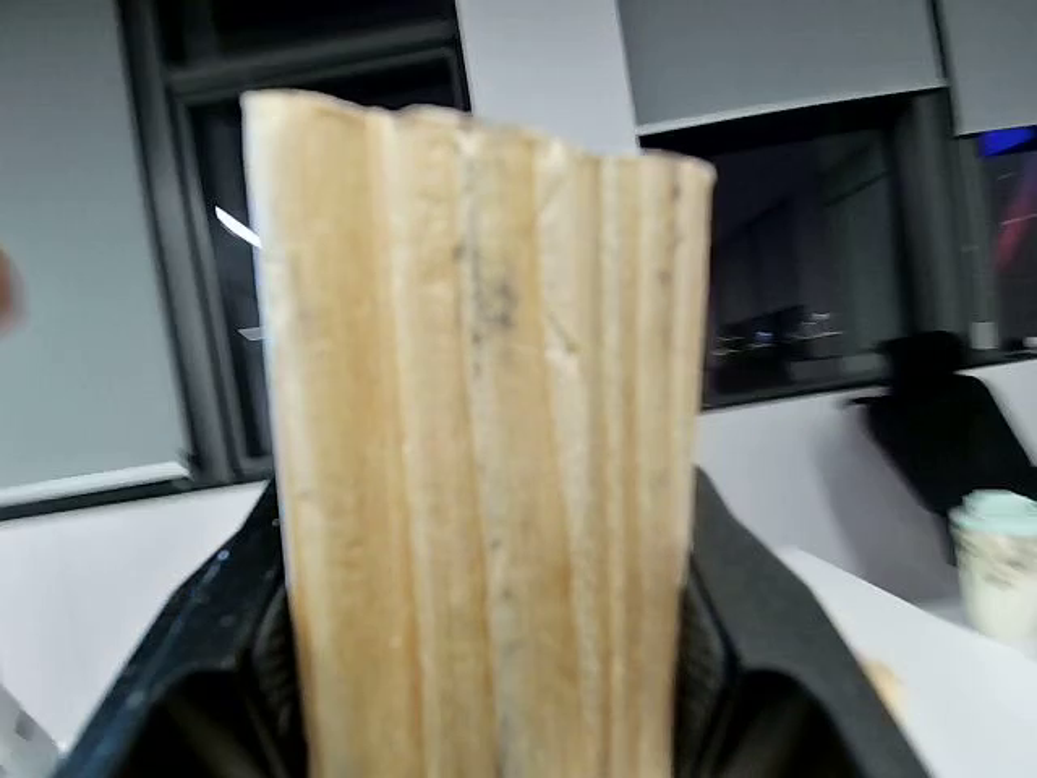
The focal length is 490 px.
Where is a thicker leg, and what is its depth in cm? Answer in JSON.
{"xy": [485, 406], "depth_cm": 6.0}
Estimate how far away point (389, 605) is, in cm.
5.9
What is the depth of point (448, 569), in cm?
6.0
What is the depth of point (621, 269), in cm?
6.0
